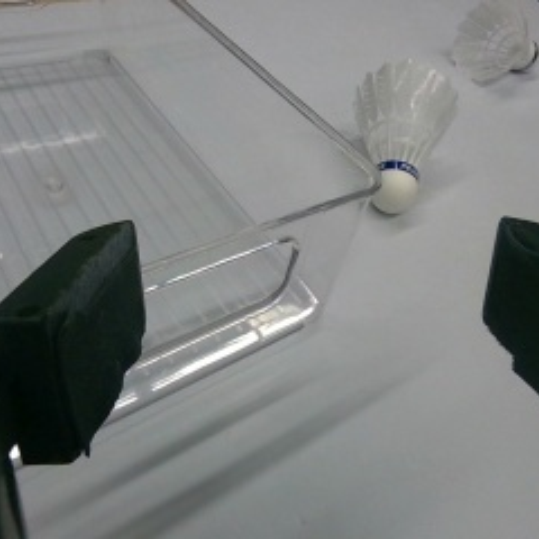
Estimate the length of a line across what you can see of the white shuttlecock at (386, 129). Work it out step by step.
Real size ≈ 5.0 cm
Edge pixels: (355, 115), (431, 150)
Size in the image = √((431 - 355)² + (150 - 115)²) = 84 px
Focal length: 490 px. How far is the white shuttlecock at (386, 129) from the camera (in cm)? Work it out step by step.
Depth = focal length · real size / size in the image = 490 · 5.0 / 84 = 29.2 cm
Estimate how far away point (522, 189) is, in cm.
32.0
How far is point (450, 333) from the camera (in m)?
0.226
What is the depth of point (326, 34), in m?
0.436
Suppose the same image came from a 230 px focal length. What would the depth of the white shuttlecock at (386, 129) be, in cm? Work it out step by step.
Depth = focal length · real size / size in the image = 230 · 5.0 / 84 = 13.7 cm
